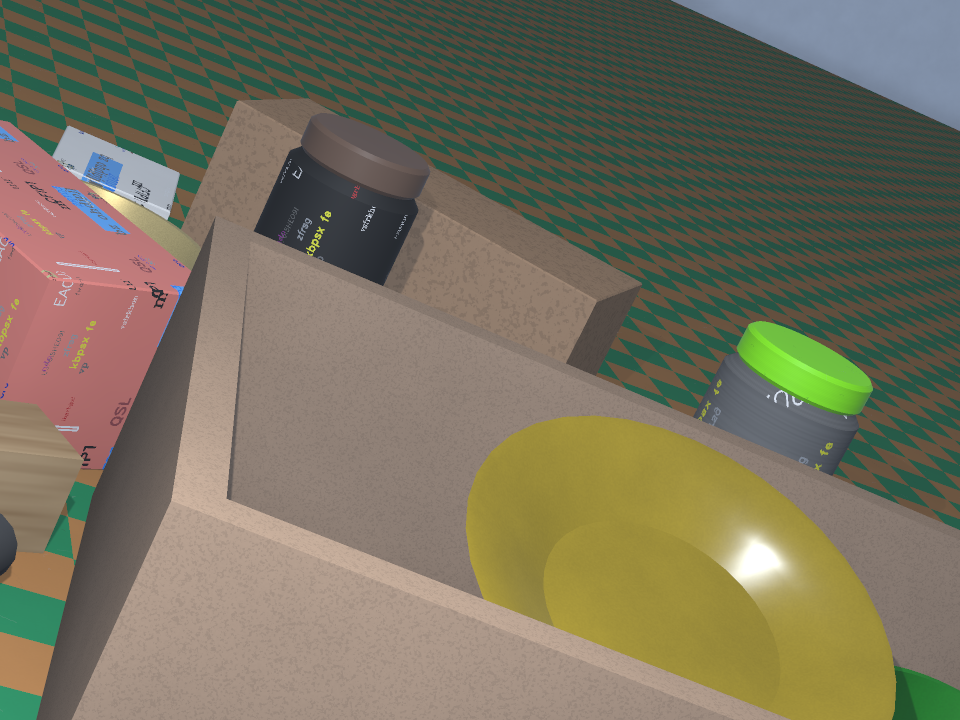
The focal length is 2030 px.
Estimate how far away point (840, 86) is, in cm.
404.2
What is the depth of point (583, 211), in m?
1.701
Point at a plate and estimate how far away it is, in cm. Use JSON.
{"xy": [677, 566], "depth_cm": 65.6}
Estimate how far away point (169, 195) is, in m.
1.091
